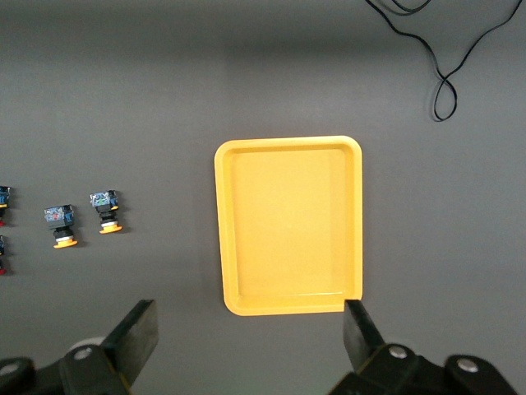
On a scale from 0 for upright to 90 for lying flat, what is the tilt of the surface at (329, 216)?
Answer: 90°
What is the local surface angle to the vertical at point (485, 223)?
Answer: 90°
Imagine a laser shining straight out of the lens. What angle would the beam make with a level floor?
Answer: 82°
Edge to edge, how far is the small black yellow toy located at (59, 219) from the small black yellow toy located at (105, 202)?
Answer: 55 millimeters
